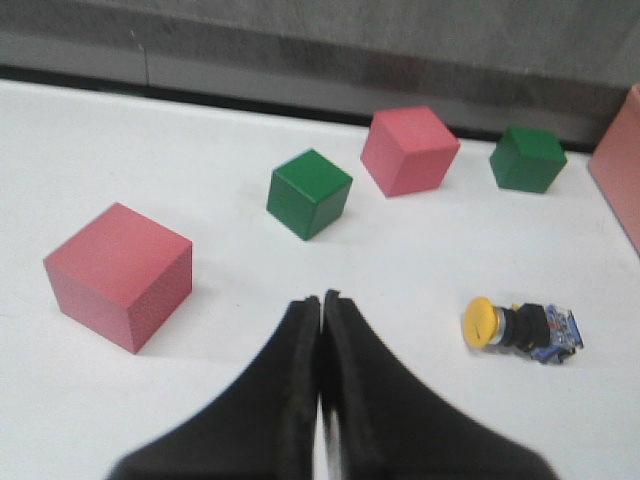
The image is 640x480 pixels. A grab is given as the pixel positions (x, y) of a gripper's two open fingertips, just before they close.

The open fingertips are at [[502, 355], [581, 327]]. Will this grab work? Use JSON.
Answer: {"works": false, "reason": "finger_hits_object"}

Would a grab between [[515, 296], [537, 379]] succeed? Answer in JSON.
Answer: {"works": true}

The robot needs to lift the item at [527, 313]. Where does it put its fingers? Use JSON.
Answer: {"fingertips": [[505, 298], [523, 370]]}

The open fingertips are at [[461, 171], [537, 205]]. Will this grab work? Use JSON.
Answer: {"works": false, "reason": "misses"}

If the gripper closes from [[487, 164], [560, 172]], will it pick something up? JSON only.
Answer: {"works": true}

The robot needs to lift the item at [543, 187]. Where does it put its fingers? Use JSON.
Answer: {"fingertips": [[481, 154], [563, 172]]}

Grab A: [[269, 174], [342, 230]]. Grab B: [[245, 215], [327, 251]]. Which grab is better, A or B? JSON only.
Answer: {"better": "A", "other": "slips"}

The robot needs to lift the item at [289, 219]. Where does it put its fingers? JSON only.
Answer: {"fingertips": [[255, 198], [357, 202]]}

